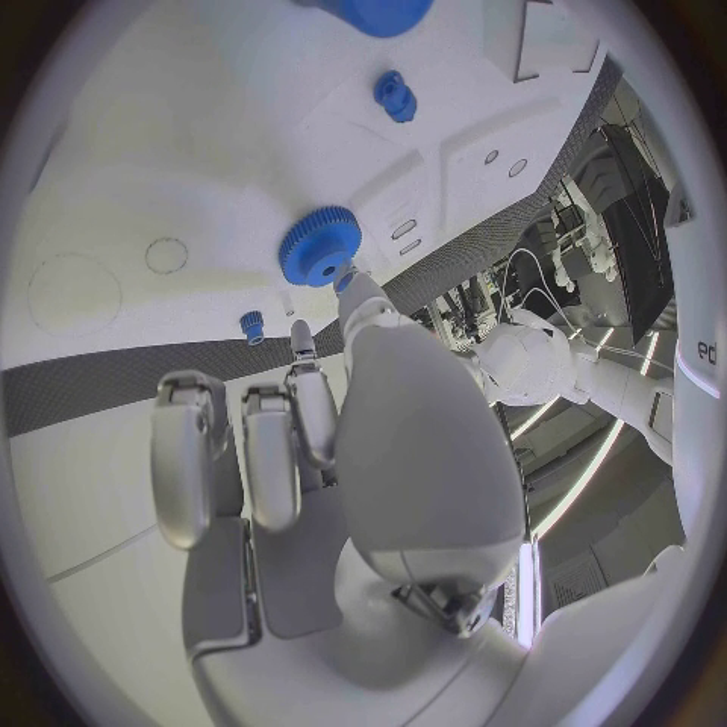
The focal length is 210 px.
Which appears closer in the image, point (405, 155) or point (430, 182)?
point (405, 155)

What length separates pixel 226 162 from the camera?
0.059 metres

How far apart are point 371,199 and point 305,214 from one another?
1.79 inches

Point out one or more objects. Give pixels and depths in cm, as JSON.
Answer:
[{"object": "gear", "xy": [321, 247], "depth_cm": 12.5}]

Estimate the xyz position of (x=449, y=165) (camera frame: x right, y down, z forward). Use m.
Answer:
(0.065, -0.112, 0.111)

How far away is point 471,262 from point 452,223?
0.243 m

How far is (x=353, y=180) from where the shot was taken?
0.336 ft

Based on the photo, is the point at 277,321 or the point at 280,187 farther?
the point at 277,321

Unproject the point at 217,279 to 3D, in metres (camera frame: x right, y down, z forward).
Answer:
(-0.095, -0.046, 0.117)

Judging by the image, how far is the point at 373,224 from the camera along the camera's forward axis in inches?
5.74

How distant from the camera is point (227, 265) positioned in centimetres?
11.3

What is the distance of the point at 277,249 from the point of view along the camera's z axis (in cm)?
12.6

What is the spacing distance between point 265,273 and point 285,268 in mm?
22

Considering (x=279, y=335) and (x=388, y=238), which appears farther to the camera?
(x=279, y=335)

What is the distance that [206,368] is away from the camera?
218 mm

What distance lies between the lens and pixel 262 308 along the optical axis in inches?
7.05

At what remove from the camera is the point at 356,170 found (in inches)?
3.79

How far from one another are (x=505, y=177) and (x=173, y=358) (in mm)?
352
